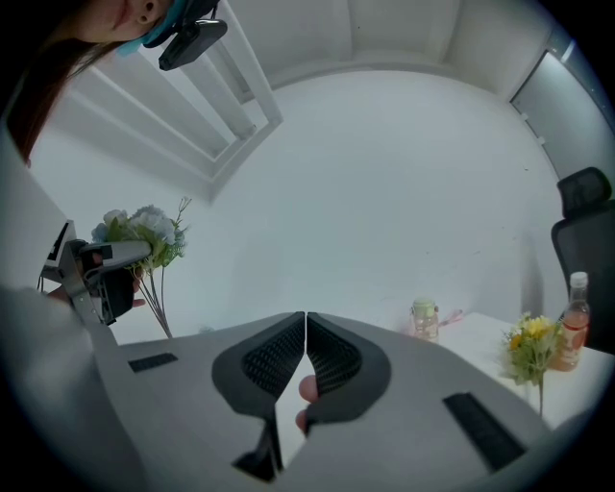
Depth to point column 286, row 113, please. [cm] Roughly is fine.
76cm
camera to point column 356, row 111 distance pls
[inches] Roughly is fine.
26in
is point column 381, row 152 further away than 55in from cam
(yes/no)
No
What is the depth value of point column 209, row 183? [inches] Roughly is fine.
31in
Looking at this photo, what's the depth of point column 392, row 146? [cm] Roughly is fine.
58cm
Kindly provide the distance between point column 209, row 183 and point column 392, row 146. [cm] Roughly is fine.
107cm
